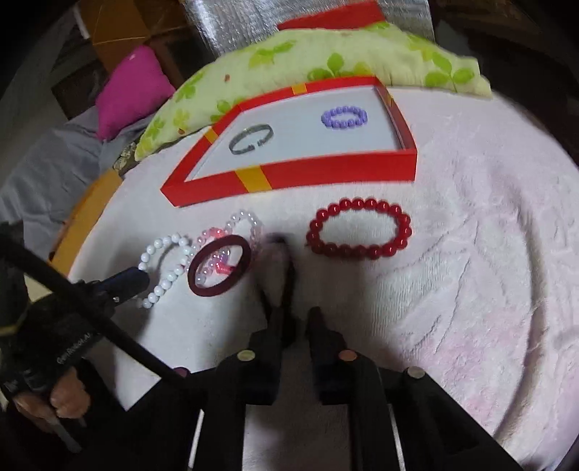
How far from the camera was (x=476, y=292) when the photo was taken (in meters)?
0.10

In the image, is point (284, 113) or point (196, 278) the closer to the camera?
point (196, 278)

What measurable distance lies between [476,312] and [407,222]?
7.4 cm

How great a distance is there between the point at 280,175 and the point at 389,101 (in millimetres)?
177

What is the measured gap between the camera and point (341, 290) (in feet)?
0.42

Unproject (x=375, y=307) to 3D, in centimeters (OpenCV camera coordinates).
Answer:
(4.6, 2.9, 11.7)

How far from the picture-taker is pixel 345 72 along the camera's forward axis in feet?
0.94

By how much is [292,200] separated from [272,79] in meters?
0.32

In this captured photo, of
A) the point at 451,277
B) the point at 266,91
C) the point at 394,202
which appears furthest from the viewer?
the point at 266,91

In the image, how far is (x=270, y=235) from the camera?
0.553 ft

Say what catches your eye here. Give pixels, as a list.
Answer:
- red bead bracelet (358, 228)
- black hair tie (286, 286)

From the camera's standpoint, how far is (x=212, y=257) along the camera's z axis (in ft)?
0.56

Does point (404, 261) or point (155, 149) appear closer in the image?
point (404, 261)

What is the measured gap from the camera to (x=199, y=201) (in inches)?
9.01

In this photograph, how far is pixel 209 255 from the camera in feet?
0.56

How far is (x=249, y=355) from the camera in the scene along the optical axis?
8.0cm

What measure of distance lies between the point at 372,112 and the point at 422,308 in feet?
0.83

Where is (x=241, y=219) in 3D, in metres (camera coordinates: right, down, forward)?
(-0.045, -0.031, 0.189)
